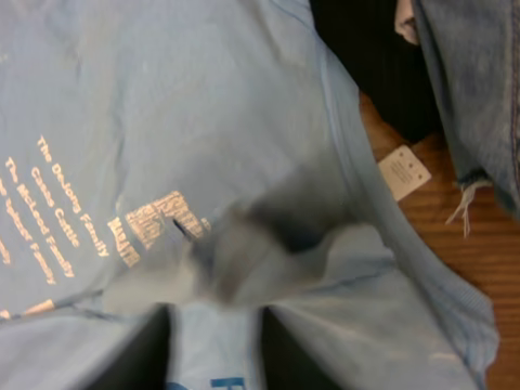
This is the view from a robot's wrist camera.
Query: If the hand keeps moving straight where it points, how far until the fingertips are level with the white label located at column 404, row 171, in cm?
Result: 13.1
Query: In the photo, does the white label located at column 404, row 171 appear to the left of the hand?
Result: No.
